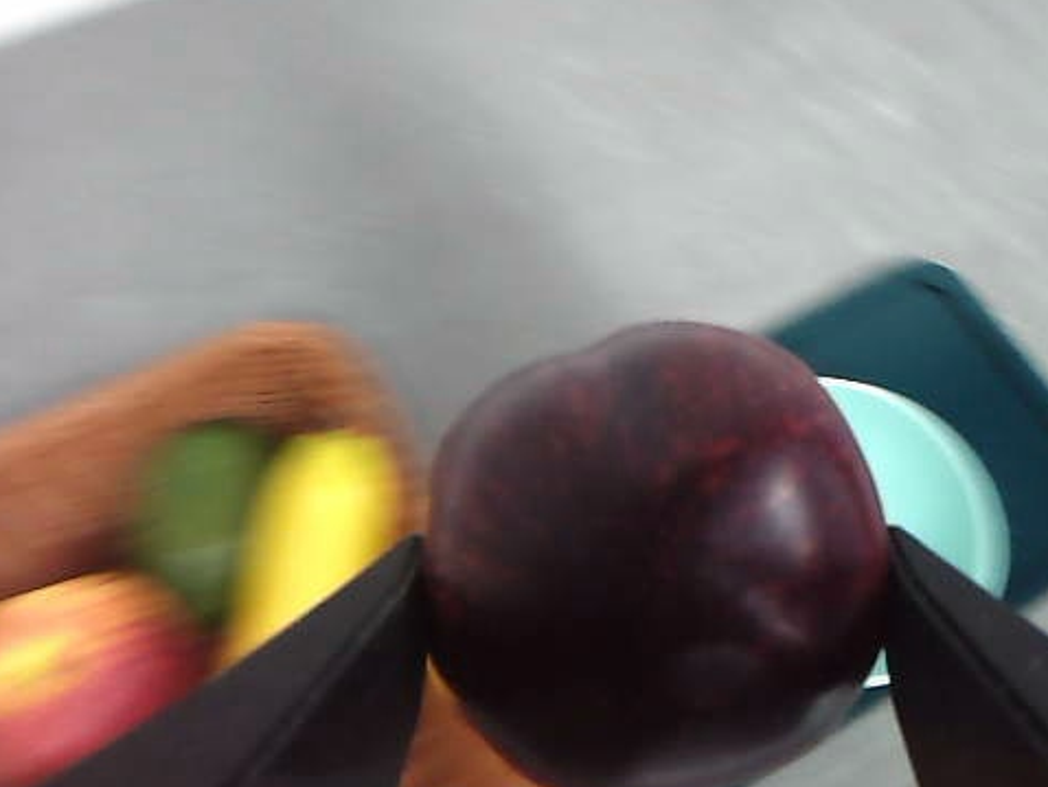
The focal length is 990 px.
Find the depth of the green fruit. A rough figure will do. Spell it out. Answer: Fourteen inches
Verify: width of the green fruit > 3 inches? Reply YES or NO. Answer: NO
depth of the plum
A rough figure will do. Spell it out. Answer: Four inches
